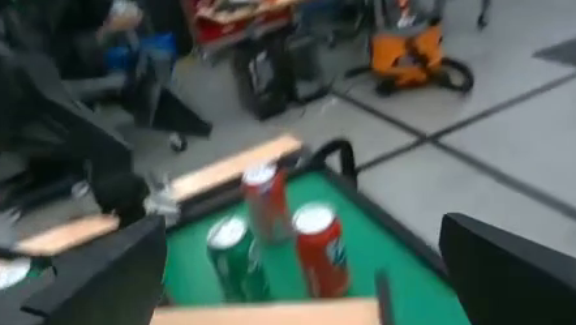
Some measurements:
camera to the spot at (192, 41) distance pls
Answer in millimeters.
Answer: Somewhere near 4521 mm.
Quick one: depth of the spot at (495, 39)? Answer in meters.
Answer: The depth is 3.555 m.
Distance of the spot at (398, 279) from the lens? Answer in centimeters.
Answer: Looks like 59.3 cm.
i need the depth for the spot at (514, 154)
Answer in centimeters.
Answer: The camera is 220.1 cm from the spot at (514, 154).
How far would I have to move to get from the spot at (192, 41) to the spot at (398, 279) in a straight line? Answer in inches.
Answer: It comes to 172.1 in.
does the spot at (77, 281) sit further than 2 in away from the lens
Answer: yes
